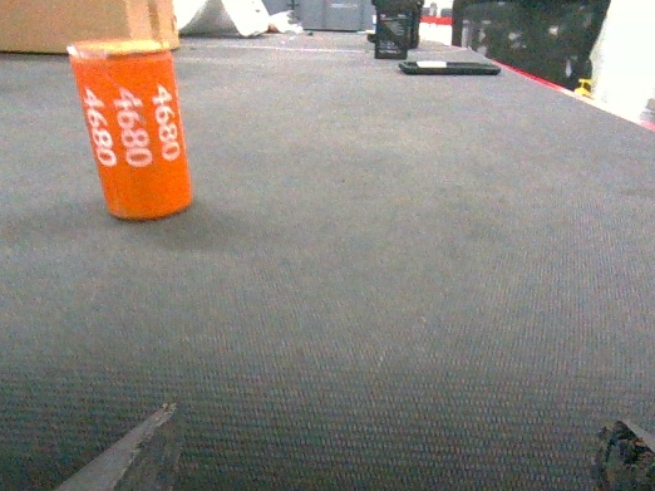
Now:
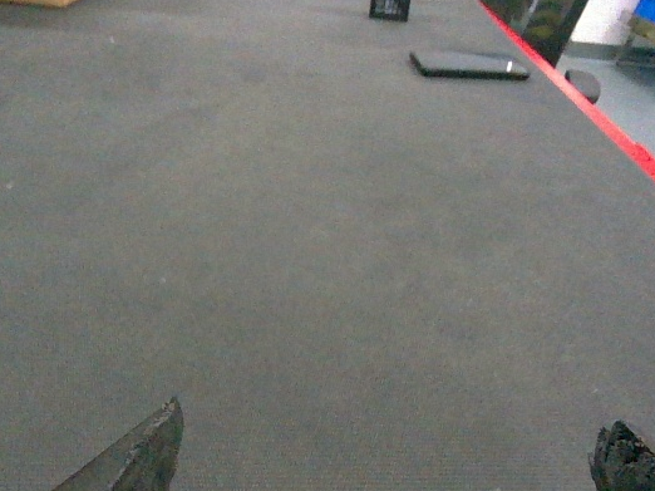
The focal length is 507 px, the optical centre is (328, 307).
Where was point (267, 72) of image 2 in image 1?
[278, 73]
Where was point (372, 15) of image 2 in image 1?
[376, 57]
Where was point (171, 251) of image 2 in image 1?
hidden
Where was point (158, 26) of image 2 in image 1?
[201, 62]
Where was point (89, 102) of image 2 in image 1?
hidden
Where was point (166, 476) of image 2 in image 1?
on the gripper
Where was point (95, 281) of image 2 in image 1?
hidden
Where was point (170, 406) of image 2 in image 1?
on the gripper
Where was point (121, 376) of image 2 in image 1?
hidden
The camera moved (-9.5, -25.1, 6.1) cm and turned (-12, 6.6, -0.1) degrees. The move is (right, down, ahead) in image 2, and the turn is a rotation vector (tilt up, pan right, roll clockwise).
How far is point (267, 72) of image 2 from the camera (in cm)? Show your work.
Match in image 1: (278, 73)
Lens distortion: small
Without the rotation = (278, 73) rotated by (12, -6.6, 0.1) degrees = (207, -79)
Disparity in y = -79 - 72 = -151 px
Pixels from centre = -79 - 307 = -386 px
Depth = (focal length × move down - pixels from centre × move ahead) / disparity = (507 × (-25.1) - (-386) × 6.1) / (-151) = (-12725.7 - (-2354.6)) / (-151) = -10371.1 / (-151) = 68.7 cm
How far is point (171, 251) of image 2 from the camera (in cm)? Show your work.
Match in image 1: hidden, so can't triangulate
Estimated depth ≈ 37.2 cm
